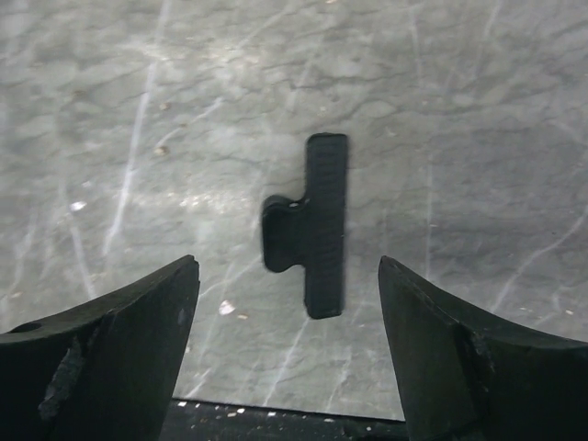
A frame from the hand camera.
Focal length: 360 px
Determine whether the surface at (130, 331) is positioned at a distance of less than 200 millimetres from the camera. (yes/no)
Yes

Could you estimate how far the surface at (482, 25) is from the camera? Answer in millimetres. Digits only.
160

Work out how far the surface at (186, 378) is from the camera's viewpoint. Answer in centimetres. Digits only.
23.9

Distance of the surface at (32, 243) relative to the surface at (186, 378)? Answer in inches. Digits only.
5.1

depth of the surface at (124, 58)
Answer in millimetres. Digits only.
183

